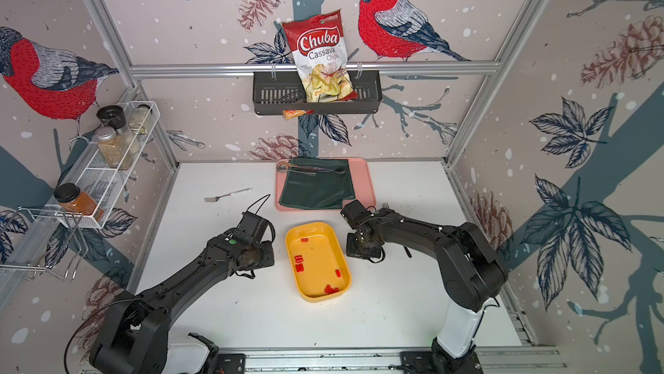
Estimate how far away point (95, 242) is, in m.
0.82
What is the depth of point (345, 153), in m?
1.26
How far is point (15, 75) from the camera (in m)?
0.60
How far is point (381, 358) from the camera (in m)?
0.78
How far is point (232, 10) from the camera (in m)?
0.85
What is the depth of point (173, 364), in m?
0.53
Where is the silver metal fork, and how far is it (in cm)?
(215, 199), 110.3 cm
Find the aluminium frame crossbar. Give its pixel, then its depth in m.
(137, 70), 0.943 m
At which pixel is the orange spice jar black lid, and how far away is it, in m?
(69, 196), 0.596 m
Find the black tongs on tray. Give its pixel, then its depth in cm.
(283, 165), 121.3 cm
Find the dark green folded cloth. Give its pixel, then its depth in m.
(310, 183), 1.153 m
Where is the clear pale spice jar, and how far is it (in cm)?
(138, 116), 86.8 cm
